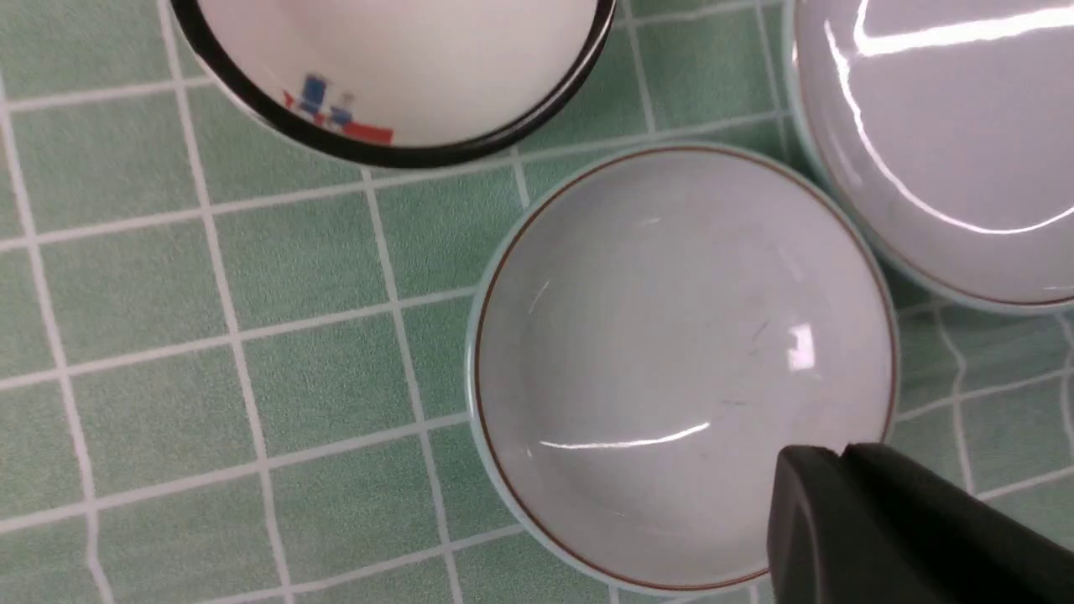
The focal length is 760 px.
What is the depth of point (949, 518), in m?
0.093
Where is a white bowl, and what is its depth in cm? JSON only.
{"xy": [684, 345], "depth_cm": 25.8}
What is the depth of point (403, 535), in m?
0.237
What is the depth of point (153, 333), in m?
0.221
